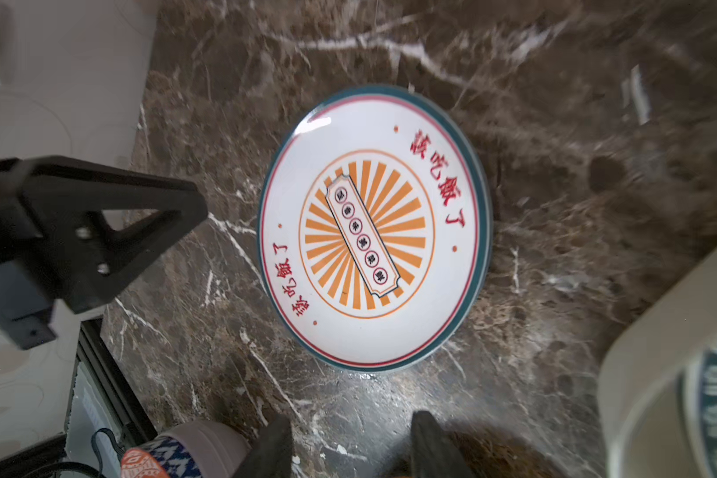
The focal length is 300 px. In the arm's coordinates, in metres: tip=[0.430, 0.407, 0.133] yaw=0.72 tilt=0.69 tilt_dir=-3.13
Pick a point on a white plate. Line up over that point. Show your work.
White plate: pixel (376, 207)
Going straight down, the gripper lands at: (437, 344)
Offset right in the image ≈ -0.046 m
Offset up in the image ≈ 0.081 m
Image right, in the arm's axes = (cos(yaw), sin(yaw)) = (cos(0.72), sin(0.72)) = (0.752, 0.659)
Image up, in the arm's axes = (-sin(yaw), cos(yaw)) = (-0.659, 0.752)
Move = offset right × image right + offset up × image up = -0.046 × (0.752, 0.659) + 0.081 × (-0.659, 0.752) = (-0.088, 0.031) m
Target = tip + move = (0.430, 0.407) + (-0.088, 0.031) = (0.342, 0.438) m
Distance to move = √((-0.088)² + 0.031²) = 0.093 m
Lined up before moving (within 0.02 m)? 0.093 ≥ 0.02, so no
